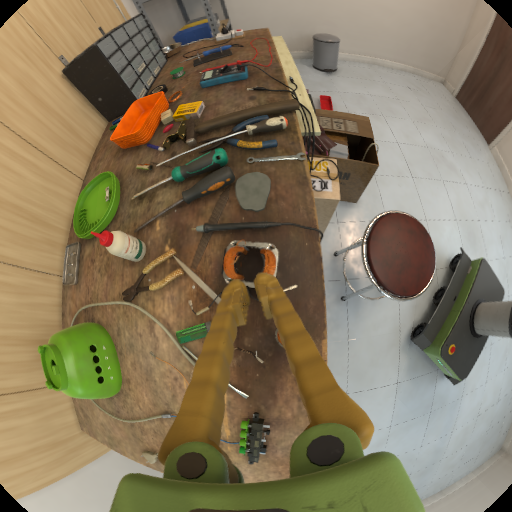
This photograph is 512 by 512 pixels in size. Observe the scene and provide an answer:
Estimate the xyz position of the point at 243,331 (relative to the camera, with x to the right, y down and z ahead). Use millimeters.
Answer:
(-19, 114, 298)

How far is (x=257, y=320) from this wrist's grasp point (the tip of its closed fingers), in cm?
14.4

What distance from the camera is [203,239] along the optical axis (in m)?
0.34

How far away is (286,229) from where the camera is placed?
0.32 metres

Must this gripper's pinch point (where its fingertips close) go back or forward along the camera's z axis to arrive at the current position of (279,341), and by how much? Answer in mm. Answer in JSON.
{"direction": "forward", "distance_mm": 69}

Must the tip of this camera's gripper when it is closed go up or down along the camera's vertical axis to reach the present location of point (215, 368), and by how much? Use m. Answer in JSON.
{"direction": "down", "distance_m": 0.018}

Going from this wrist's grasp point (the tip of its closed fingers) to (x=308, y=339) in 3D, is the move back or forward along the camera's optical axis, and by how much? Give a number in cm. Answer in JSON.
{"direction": "back", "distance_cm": 9.0}

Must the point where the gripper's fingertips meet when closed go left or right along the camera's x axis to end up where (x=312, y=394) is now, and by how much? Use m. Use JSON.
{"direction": "right", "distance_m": 0.021}

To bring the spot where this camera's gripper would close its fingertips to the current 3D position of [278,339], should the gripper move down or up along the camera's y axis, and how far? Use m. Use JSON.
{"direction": "down", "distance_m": 0.075}

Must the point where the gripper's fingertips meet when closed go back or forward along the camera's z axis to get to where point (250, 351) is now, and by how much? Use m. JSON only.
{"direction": "forward", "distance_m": 0.116}

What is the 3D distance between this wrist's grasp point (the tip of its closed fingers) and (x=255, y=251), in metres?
0.15

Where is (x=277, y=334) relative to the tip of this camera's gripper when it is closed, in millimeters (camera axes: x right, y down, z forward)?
(30, 69, 74)

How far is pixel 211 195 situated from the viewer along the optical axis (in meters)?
0.36

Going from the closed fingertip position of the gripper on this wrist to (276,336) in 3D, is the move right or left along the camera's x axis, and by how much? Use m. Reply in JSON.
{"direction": "right", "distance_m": 0.030}

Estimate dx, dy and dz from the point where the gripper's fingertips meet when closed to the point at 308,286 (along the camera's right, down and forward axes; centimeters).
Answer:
(8.1, 1.6, 12.7)

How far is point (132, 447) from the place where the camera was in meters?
0.27

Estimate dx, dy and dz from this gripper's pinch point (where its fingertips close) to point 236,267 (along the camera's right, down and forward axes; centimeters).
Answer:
(-2.3, -1.4, 11.1)
